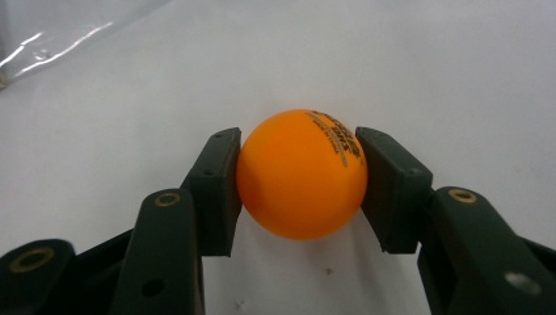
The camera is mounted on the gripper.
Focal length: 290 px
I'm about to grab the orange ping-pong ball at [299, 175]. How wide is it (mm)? 40 millimetres.
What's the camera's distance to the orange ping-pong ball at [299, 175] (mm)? 81 millimetres.
